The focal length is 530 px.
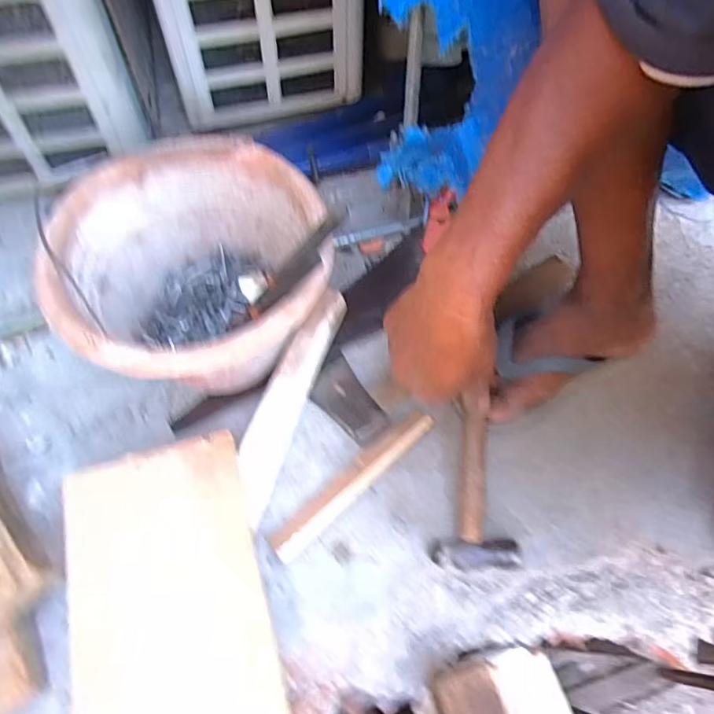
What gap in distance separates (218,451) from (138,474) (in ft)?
0.241

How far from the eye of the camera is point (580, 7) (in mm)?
306

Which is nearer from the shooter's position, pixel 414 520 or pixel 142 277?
pixel 414 520

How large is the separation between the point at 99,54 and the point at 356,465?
1.699 feet

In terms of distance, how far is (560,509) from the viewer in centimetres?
52.7

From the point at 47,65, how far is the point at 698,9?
598 millimetres

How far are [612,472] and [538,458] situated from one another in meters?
0.079

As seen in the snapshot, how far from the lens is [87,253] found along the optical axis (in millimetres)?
506

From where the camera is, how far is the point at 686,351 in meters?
0.611

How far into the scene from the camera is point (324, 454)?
1.793 ft

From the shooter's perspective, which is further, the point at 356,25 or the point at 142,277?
the point at 356,25

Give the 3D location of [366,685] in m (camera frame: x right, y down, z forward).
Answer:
(0.008, 0.295, 0.475)

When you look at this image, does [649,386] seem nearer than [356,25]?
Yes

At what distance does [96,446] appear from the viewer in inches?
21.42

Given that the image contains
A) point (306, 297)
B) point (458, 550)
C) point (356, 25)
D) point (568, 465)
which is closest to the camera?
point (306, 297)

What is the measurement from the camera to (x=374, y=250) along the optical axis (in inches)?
26.12

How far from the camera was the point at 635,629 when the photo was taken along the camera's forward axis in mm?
518

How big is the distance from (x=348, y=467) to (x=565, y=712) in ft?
3.889

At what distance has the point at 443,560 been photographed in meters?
0.487

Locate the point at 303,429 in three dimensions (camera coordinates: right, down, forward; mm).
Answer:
(-57, 76, 556)

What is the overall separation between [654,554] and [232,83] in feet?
2.393

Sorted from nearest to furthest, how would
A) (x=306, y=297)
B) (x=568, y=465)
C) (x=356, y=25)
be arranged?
(x=306, y=297), (x=568, y=465), (x=356, y=25)

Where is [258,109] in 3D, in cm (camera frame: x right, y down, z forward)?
(-13.8, -34.5, 73.8)
